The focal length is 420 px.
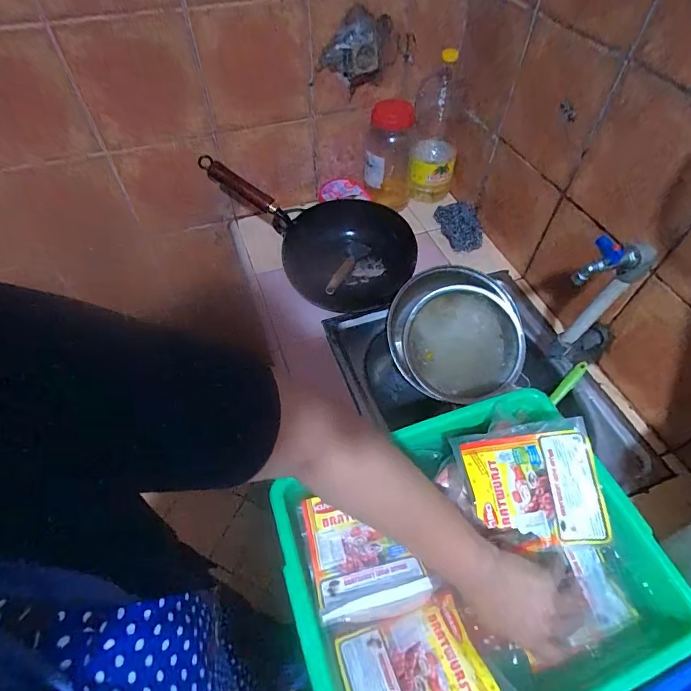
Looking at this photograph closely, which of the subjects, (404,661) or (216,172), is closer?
(404,661)

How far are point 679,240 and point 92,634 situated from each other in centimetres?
72.6

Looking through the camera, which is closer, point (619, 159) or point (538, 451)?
point (538, 451)

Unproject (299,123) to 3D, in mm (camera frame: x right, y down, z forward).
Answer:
(-99, -482, 911)

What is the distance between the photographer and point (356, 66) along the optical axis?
36.04 inches

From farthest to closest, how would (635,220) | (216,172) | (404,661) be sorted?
(216,172) > (635,220) > (404,661)

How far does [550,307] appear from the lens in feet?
2.720

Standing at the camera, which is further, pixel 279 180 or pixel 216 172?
pixel 279 180

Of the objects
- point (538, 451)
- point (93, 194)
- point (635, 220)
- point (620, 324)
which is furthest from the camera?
point (93, 194)

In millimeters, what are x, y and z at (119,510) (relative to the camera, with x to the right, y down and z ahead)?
(-145, 106, 270)

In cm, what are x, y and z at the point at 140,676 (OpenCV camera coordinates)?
(-9.1, 14.6, 18.6)

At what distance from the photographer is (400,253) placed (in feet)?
2.892

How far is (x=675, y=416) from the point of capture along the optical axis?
2.080 feet

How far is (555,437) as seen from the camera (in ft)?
1.569

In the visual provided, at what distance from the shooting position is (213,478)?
284 millimetres

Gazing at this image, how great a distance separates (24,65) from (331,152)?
58.8 cm

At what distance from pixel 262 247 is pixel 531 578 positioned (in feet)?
3.082

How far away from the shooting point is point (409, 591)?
43.7 centimetres

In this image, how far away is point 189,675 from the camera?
8.29 inches

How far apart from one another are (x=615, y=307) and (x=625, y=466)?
0.252 m

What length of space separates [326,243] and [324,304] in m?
0.157

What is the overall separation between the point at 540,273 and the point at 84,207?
1.016 meters

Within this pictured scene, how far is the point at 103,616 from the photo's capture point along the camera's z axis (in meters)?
0.178
